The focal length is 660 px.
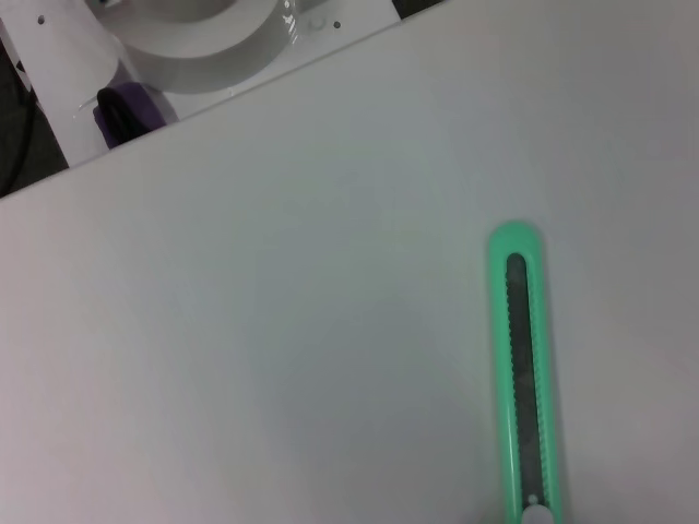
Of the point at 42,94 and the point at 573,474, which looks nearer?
the point at 573,474

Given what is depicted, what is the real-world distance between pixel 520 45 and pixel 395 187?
6.1 centimetres

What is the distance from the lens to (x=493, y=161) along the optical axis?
0.678ft

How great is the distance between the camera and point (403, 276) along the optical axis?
0.657 feet

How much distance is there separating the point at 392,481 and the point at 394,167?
0.094 meters

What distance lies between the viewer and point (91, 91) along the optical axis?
65.3cm

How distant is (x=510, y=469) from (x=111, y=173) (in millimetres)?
145

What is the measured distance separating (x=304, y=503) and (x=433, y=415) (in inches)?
1.77

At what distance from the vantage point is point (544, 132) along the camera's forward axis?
0.685 feet

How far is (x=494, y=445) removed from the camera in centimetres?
19.6

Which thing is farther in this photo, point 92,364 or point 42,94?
point 42,94

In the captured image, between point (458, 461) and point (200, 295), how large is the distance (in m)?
0.090

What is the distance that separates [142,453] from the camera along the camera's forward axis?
18.9cm

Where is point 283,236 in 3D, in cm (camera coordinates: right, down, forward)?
(-2.2, -0.8, 19.9)

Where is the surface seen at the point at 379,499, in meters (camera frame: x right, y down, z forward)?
(0.007, 0.068, 0.192)

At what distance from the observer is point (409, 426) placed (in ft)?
0.640

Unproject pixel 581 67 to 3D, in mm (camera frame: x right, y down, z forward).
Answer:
(71, -63, 212)

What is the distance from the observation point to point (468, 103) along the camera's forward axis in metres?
0.208

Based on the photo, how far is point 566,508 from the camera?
0.196m

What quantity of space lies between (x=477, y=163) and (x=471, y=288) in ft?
0.129
